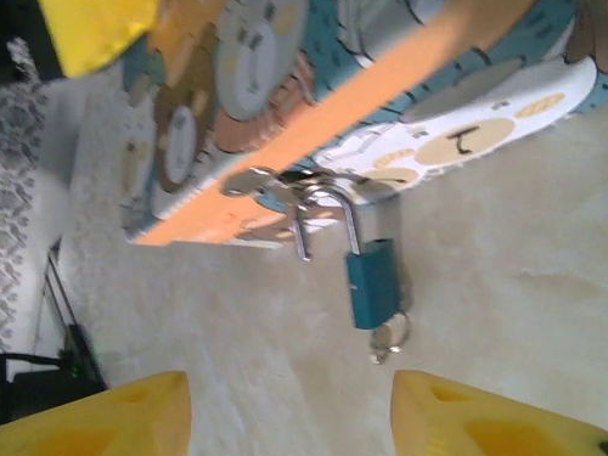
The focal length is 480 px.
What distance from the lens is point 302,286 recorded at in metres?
0.218

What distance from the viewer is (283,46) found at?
0.367 ft

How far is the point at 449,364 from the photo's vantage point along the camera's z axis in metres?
0.154

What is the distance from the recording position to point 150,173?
17.7 centimetres

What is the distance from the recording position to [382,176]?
0.515 feet

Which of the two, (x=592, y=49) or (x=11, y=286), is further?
(x=11, y=286)

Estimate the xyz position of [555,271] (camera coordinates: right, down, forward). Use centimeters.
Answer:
(6.8, 1.2, 13.1)

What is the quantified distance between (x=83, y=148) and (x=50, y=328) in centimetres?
25.8

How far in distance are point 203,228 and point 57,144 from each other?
59.8 cm

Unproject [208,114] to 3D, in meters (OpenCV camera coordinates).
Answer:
(-0.029, -0.034, 0.141)

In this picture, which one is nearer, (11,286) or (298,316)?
(298,316)

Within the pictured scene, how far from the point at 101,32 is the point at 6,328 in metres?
0.689

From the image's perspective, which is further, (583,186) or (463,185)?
(463,185)

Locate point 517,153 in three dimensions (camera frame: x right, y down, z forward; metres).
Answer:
(0.063, -0.022, 0.142)

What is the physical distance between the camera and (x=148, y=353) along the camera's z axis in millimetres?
358

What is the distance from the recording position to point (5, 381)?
1.392 ft

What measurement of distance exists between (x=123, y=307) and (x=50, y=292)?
34.1 cm

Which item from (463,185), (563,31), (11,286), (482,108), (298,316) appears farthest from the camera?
(11,286)

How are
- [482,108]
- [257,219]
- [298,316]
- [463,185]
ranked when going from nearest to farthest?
1. [482,108]
2. [463,185]
3. [257,219]
4. [298,316]

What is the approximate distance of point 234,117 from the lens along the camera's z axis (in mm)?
129

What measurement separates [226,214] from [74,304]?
46.7 cm

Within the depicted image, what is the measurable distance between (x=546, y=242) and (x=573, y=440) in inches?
3.04

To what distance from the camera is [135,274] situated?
39.5 centimetres
